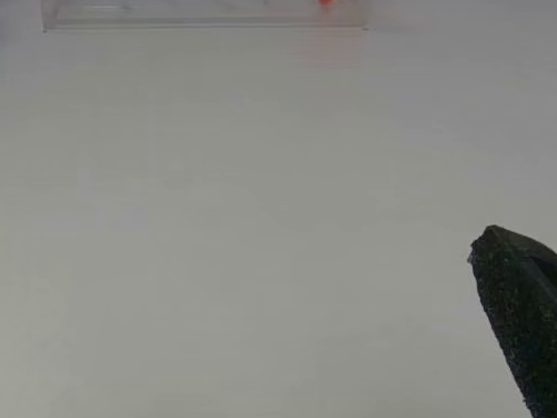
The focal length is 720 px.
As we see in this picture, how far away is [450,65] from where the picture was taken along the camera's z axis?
1.708 feet

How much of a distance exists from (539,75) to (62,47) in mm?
321

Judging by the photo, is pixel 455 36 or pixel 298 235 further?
pixel 455 36

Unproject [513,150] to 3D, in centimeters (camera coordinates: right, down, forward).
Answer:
(12.6, -3.1, 43.2)

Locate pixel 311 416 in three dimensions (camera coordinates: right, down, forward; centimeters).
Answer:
(1.1, 7.6, 26.4)

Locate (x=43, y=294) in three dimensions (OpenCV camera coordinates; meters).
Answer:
(-0.102, 0.037, 0.299)

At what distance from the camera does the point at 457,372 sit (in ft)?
0.950

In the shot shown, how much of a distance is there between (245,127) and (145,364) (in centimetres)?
19.1

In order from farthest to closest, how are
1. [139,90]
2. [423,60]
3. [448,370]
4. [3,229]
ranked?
[423,60] → [139,90] → [3,229] → [448,370]

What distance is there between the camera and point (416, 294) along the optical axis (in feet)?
1.065

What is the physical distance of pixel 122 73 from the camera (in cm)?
47.6

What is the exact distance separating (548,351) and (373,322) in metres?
0.201

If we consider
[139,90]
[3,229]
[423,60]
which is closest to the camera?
[3,229]

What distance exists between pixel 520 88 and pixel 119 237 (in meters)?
0.291

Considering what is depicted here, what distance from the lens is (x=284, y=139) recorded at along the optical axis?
42.2cm

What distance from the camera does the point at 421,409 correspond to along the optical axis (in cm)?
27.3

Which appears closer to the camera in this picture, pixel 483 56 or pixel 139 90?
pixel 139 90

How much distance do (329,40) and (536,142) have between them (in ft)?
0.558

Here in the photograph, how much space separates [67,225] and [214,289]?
0.083 m

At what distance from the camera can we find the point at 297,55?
516mm

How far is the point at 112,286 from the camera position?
30.8 cm

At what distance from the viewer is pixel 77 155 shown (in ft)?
1.277

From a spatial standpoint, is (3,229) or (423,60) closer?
(3,229)
